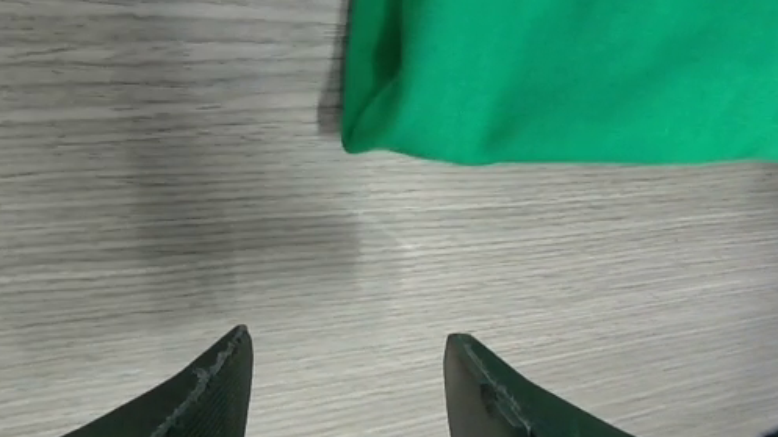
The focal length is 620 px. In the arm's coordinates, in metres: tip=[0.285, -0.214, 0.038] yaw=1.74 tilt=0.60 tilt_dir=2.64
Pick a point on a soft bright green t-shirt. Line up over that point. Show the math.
Soft bright green t-shirt: at (533, 24)
Spot straight below the gripper: (317, 302)
Gap right in the picture ≈ 0.052 m
Gap up in the picture ≈ 0.071 m
Picture right, in the arm's axes = (cos(yaw), sin(yaw)) = (cos(1.74), sin(1.74)) = (-0.168, 0.986)
Picture up, in the arm's axes = (-sin(yaw), cos(yaw)) = (-0.986, -0.168)
Move = gap right × picture right + gap up × picture up = 0.052 × (-0.168, 0.986) + 0.071 × (-0.986, -0.168) = (-0.079, 0.039) m
Target = tip + move = (0.285, -0.214) + (-0.079, 0.039) = (0.206, -0.175) m
Distance to move = √((-0.079)² + 0.039²) = 0.088 m
Already lined up (within 0.02 m)? 0.088 ≥ 0.02, so no
